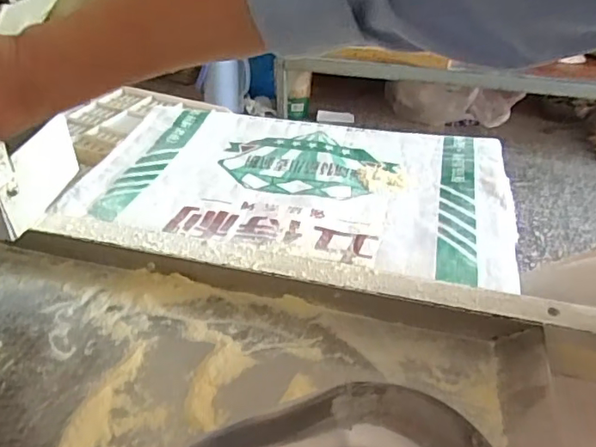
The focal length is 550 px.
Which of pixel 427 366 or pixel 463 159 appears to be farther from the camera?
pixel 463 159

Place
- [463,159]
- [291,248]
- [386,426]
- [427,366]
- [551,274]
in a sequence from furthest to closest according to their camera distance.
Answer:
[463,159], [551,274], [291,248], [427,366], [386,426]

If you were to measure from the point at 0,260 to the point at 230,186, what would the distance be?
0.285m

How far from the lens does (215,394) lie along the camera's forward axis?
481 millimetres

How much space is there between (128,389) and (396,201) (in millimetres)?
374

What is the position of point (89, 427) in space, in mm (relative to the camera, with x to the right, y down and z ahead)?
(-176, 172, 452)

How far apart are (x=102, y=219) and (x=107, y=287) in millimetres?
80

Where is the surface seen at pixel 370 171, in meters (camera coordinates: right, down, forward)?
(0.095, -0.069, 0.728)

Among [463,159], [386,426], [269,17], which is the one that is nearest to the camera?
[269,17]

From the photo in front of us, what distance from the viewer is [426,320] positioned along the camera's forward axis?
0.552m

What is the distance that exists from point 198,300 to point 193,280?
24 millimetres

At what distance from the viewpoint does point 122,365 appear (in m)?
0.503

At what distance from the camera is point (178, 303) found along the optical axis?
56.9cm

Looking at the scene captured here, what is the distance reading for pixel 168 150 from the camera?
2.485 feet

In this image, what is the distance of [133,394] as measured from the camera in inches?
18.89

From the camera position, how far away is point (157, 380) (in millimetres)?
493

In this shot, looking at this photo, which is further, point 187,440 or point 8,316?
point 8,316

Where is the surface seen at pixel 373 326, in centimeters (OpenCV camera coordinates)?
(7.5, 10.2, 55.0)

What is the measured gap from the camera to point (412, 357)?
52.1 cm

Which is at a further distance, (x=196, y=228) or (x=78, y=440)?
(x=196, y=228)

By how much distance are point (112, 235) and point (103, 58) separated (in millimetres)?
283

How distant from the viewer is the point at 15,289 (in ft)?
1.912

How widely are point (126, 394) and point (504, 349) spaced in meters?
0.346
